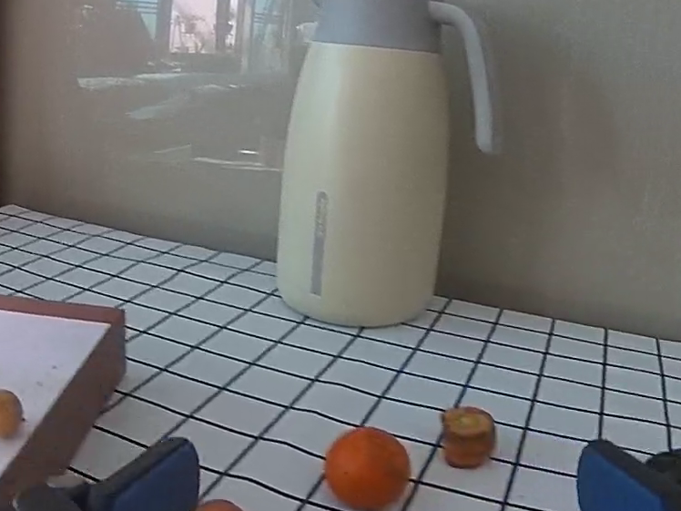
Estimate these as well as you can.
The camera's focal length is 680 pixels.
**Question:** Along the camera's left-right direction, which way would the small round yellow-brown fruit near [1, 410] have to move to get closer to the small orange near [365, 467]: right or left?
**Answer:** Right.

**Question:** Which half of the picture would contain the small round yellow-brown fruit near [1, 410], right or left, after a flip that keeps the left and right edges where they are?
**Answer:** Left.

